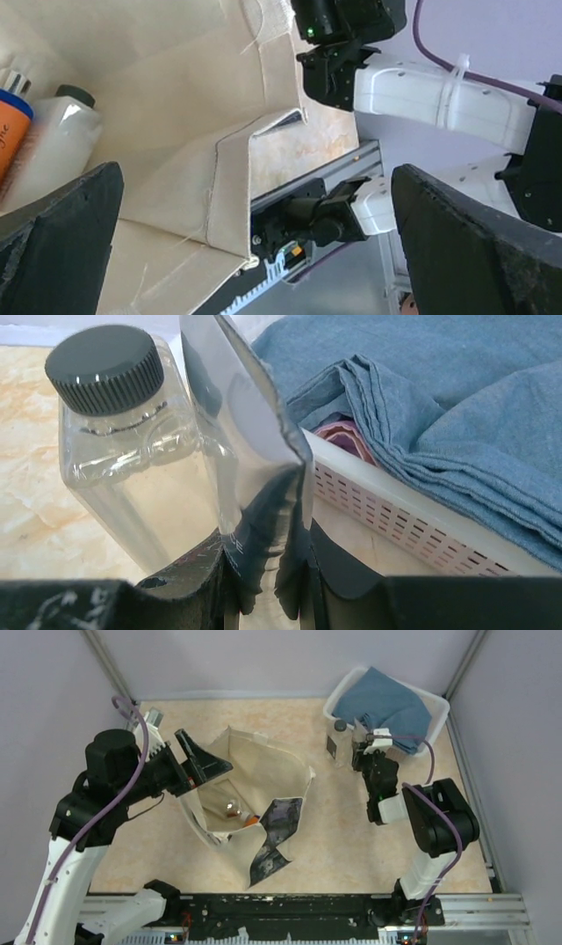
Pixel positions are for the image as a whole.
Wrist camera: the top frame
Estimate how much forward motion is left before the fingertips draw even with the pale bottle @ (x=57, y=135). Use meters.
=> 0.161 metres ahead.
